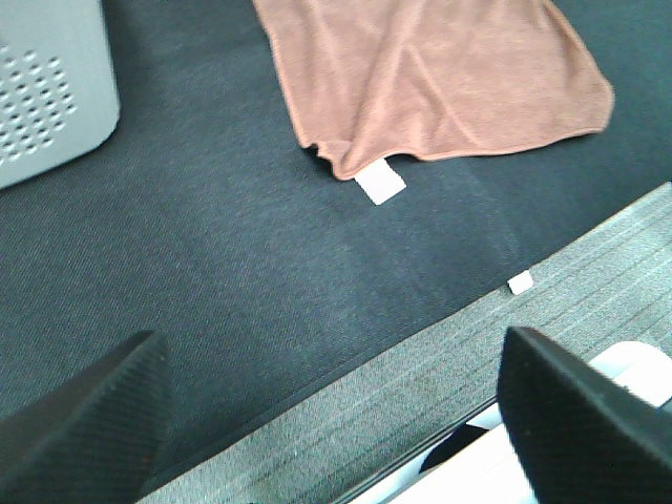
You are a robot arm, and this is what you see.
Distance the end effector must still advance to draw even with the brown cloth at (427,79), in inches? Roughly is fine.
About 15 inches, forward only.
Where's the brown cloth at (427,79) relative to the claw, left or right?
Confirmed: right.
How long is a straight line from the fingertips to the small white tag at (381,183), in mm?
The small white tag at (381,183) is 306 millimeters away.
